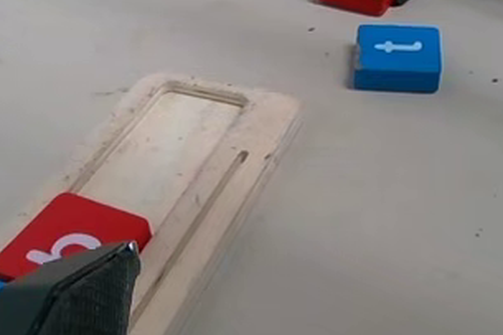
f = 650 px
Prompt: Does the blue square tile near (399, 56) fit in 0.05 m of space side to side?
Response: yes

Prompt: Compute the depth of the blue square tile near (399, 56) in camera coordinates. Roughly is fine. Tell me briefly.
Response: Looks like 0.24 m.

